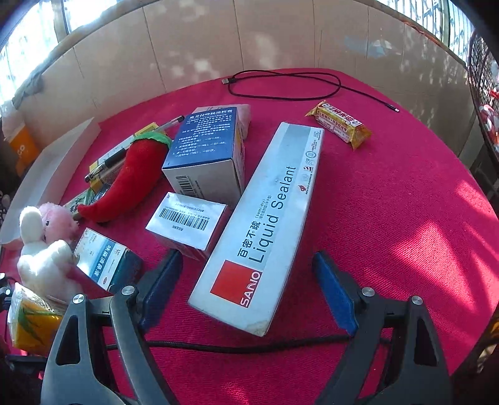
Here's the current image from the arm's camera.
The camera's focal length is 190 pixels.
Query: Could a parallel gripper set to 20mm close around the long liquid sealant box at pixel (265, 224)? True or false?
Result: false
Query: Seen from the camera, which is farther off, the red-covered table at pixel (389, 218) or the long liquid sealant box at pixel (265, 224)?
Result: Looks like the red-covered table.
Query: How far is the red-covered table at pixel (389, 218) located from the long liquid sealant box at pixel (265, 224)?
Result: About 11.1cm.
